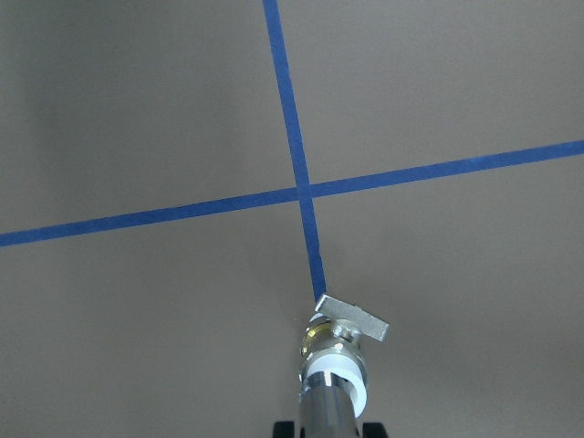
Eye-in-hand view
Q: Which sits in front relative to the camera, the short shiny silver metal pipe @ (325, 406) or the spot at (78, 365)?
A: I'd say the short shiny silver metal pipe @ (325, 406).
Q: What is the distance between the camera and the brown table @ (137, 309) in centimetres?
A: The brown table @ (137, 309) sits about 32.7 cm away.
Q: Tell me how far into the scene the spot at (177, 75) sits, measured from the camera. Answer in centimetres.
A: Estimated at 30.2 cm.
Q: What's the distance from my viewpoint to the spot at (142, 299) in centimetres?
A: Roughly 32.5 cm from the viewpoint.
Q: Please report the distance between the lens and the spot at (225, 348). Answer in centimetres.
A: It's 32.7 cm away.
Q: Checking: how far is the spot at (452, 417) from my camera right now in centimetres?
A: The camera is 32.4 cm from the spot at (452, 417).
